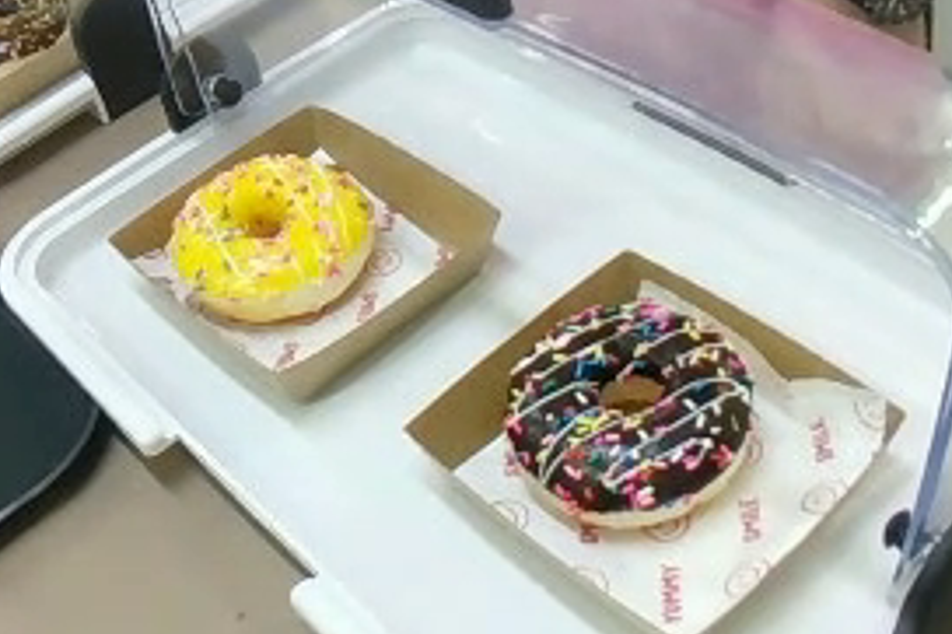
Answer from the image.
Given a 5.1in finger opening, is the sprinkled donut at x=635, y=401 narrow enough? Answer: yes
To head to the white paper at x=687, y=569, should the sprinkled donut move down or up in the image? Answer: down
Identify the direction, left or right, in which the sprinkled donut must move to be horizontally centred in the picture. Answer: left
